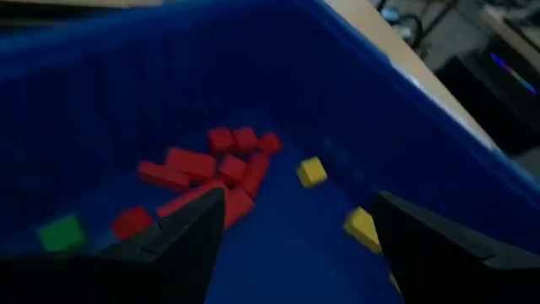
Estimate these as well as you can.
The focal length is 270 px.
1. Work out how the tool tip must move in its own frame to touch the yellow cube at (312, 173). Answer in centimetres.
Go 4.7 centimeters right, 11.3 centimeters down and 27.0 centimeters forward.
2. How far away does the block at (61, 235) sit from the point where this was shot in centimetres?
It's about 27.3 centimeters away.
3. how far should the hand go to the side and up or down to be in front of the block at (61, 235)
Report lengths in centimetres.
That's 22.4 centimeters left and 11.8 centimeters down.
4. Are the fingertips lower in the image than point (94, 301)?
No.
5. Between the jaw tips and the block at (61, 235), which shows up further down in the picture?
The block at (61, 235) is further down in the picture.
